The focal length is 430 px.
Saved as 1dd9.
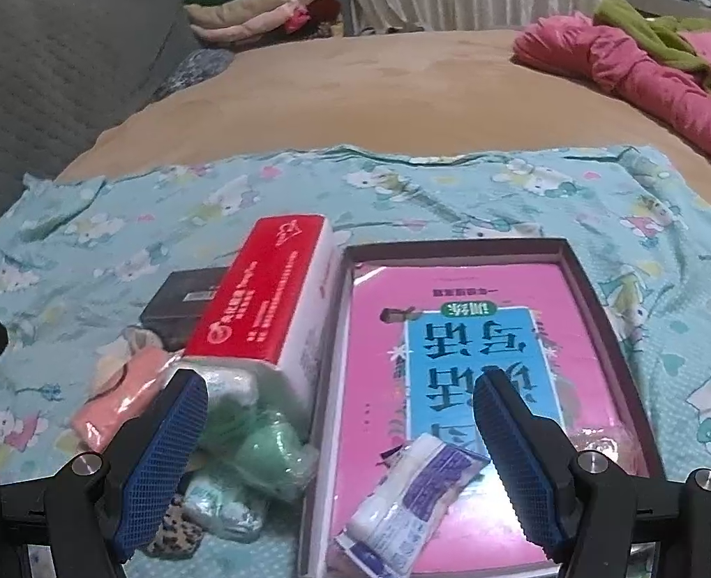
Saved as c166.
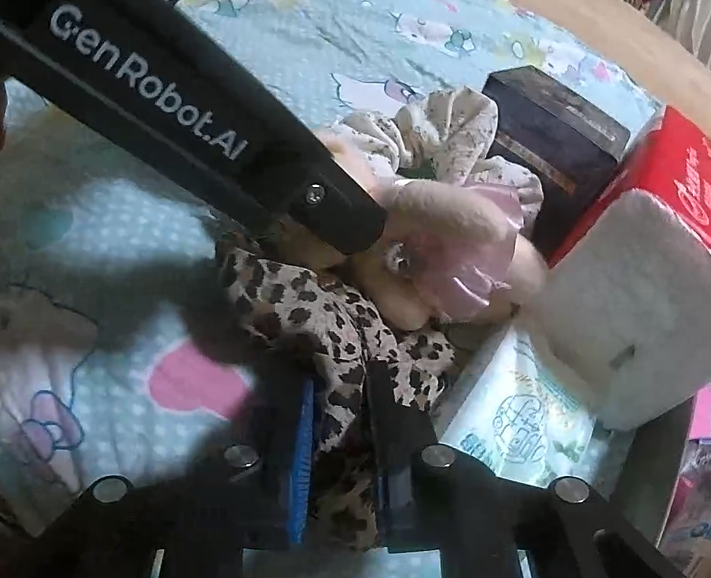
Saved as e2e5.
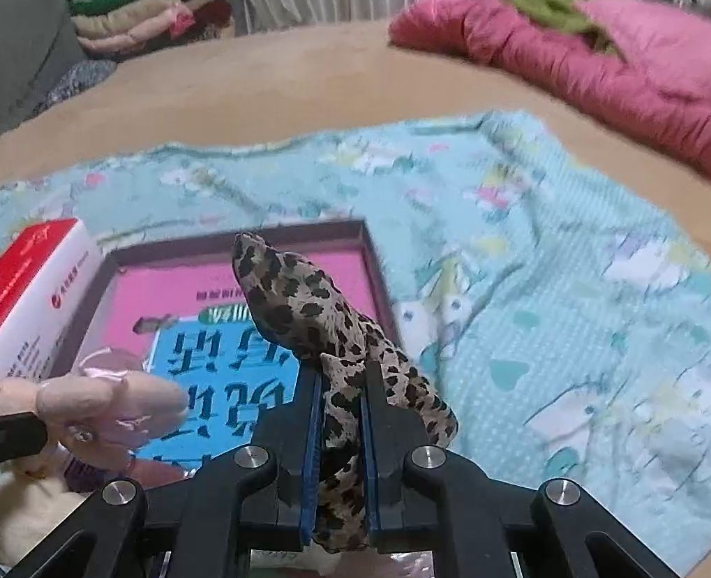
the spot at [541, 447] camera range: 21 centimeters
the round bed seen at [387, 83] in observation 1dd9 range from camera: 96 centimeters
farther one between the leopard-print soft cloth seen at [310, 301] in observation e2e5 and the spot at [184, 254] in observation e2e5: the spot at [184, 254] in observation e2e5
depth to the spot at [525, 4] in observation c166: 49 centimeters
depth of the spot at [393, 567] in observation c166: 11 centimeters
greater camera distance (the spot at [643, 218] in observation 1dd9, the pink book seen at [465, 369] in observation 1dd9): the spot at [643, 218] in observation 1dd9
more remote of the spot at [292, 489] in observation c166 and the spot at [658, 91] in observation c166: the spot at [658, 91] in observation c166
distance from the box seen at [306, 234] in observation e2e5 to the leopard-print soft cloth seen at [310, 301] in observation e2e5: 23 centimeters
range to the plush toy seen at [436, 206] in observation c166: 12 centimeters
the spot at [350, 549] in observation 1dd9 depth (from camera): 20 centimeters
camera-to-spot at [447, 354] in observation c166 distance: 15 centimeters
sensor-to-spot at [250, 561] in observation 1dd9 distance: 23 centimeters
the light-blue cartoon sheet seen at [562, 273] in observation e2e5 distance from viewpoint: 31 centimeters
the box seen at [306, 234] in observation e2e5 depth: 35 centimeters
